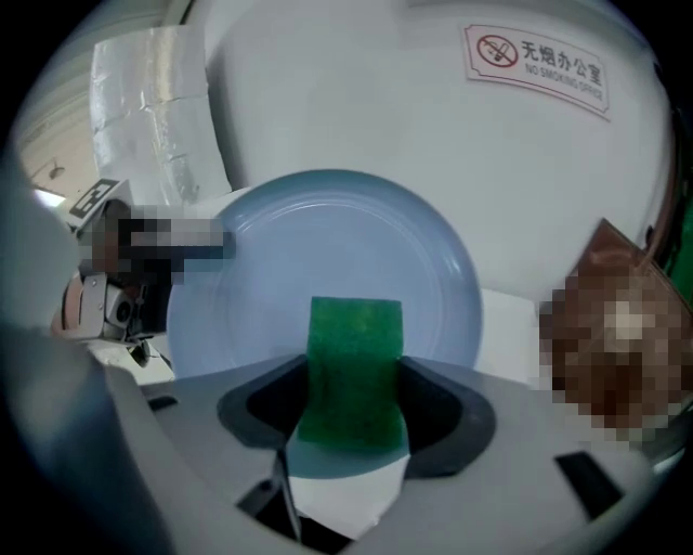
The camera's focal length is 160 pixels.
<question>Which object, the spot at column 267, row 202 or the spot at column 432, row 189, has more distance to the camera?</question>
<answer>the spot at column 432, row 189</answer>
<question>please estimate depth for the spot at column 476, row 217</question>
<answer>23.6 centimeters</answer>
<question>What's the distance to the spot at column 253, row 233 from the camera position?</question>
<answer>13.7 centimeters</answer>
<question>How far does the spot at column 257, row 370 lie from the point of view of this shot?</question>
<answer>6.6 centimeters</answer>
